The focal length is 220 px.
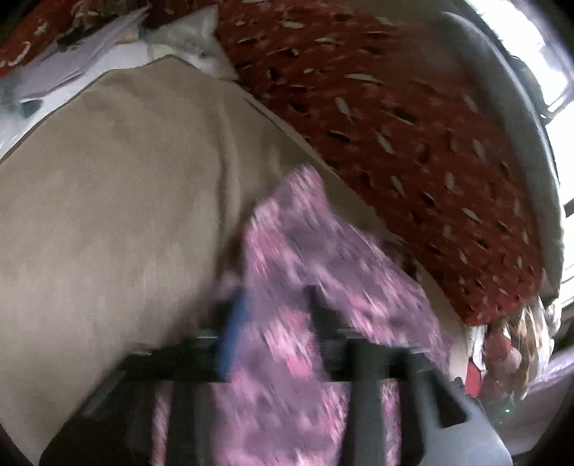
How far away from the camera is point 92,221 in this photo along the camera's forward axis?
115 mm

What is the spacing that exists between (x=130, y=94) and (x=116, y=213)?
142 mm

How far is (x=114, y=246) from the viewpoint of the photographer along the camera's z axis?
0.120 m

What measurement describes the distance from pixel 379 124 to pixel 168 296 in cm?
30.1

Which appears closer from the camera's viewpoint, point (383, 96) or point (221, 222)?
point (221, 222)

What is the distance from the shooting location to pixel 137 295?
0.387 feet

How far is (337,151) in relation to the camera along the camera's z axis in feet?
0.994

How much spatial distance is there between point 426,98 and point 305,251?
0.243 metres

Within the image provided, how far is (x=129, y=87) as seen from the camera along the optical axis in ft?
0.524

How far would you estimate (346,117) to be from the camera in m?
0.260

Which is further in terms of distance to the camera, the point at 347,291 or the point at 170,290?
the point at 347,291

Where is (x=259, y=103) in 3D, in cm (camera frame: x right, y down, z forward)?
(-2.9, -18.8, 27.8)

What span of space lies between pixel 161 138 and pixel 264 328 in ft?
0.575

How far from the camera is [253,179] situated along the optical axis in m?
0.199

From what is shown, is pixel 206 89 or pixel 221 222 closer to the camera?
pixel 221 222

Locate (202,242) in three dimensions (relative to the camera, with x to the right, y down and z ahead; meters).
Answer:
(-0.056, 0.006, 0.155)

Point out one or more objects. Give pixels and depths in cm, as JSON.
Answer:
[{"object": "beige blanket", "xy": [108, 200], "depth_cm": 12.6}, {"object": "red patterned bedspread", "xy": [412, 118], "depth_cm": 21.8}]

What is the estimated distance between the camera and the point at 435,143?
225 mm
